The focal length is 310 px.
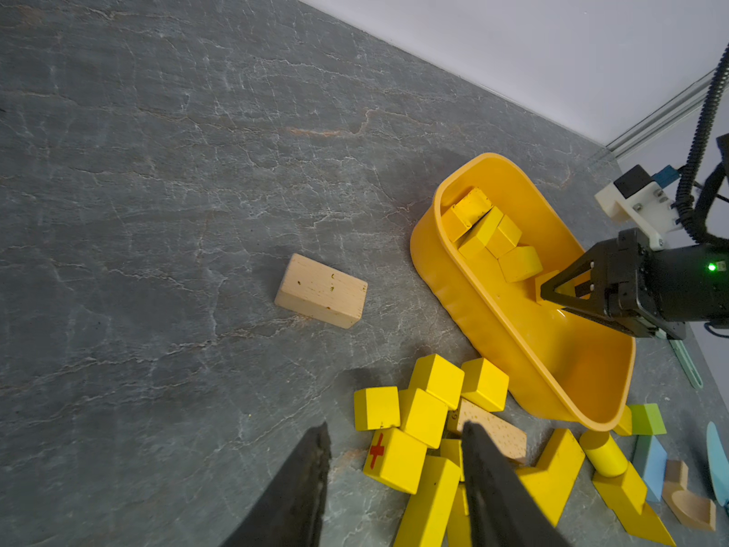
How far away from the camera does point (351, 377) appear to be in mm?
238

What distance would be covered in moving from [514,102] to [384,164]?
357mm

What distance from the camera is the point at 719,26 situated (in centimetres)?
45.9

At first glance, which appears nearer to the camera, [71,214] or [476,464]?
[476,464]

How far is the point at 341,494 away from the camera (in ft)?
0.68

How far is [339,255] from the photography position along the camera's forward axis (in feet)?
0.89

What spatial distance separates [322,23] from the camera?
0.38 metres

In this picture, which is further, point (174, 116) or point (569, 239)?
point (569, 239)

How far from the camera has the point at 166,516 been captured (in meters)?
0.17

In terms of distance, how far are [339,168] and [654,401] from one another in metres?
0.49

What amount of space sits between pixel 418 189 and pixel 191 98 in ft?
0.73

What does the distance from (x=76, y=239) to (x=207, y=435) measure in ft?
0.45

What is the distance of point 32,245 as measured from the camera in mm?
195

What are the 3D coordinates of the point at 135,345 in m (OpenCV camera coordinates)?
(-0.135, 0.040, 0.196)

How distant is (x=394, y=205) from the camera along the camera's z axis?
1.039 ft

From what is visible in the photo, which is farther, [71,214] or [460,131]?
[460,131]

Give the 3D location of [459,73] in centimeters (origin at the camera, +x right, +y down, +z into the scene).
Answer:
(15.2, -29.7, 47.2)

